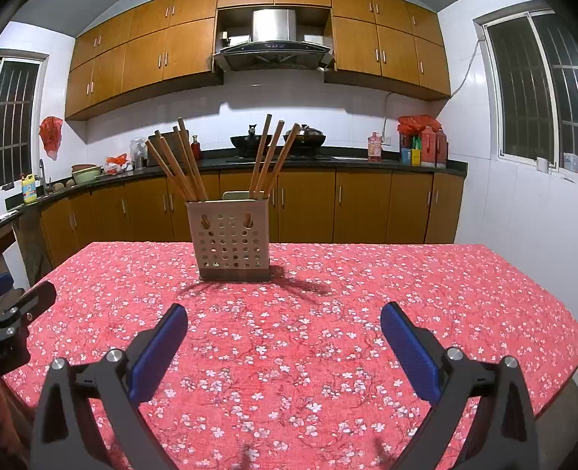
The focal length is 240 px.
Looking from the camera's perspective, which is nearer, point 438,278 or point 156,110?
point 438,278

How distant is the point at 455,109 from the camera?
1.480 metres

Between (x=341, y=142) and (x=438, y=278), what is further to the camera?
(x=341, y=142)

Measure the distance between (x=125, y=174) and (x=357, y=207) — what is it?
1.822 metres

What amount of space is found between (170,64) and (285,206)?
1.464 m

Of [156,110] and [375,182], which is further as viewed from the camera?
[156,110]

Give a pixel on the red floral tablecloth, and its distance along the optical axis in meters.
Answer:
(324, 316), 0.313 meters

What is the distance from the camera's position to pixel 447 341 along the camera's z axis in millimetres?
239

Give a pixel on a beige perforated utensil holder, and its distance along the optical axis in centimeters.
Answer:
(232, 245), 37.6 centimeters

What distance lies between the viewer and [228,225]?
1.187ft

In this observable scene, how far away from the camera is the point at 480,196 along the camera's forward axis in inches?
54.64

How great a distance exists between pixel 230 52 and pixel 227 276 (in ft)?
5.462

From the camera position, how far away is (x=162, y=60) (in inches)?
49.61

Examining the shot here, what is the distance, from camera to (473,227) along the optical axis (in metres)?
1.484

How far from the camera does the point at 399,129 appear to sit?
1.861 meters

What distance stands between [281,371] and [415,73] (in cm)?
220.5

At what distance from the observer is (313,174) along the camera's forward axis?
1481 mm

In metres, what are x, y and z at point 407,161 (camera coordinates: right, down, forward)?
(1.068, -0.660, 1.849)

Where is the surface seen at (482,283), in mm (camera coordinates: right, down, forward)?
(414, 100, 366)
